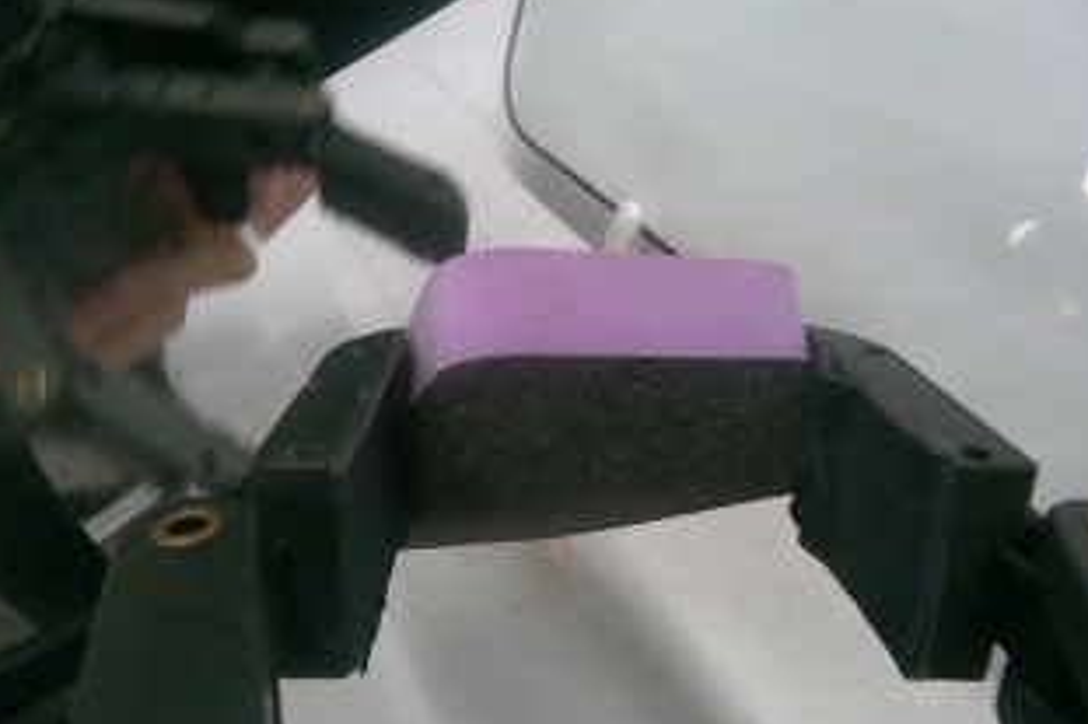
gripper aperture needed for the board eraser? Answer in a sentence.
A grasp on the board eraser requires a jaw opening of about 1.9 inches.

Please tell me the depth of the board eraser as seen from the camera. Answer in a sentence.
Measured from the camera, the board eraser is 3.3 inches away.

